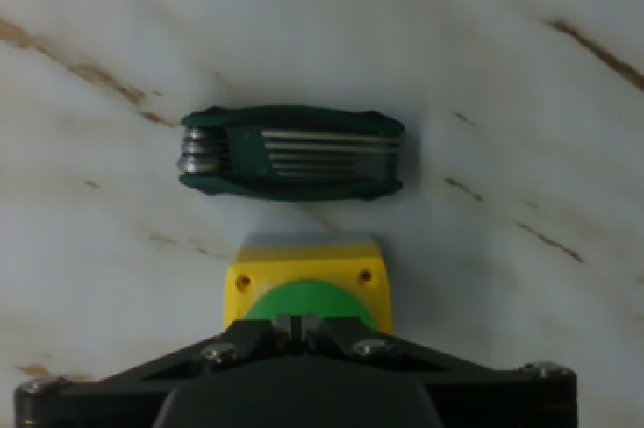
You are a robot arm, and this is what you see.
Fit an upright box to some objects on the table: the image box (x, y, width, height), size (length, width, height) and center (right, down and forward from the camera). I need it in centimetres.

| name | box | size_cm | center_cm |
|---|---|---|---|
| green hex key set | [177, 105, 227, 97] | [10.9, 4.6, 2.0] | [-1.6, -3.2, 40.0] |

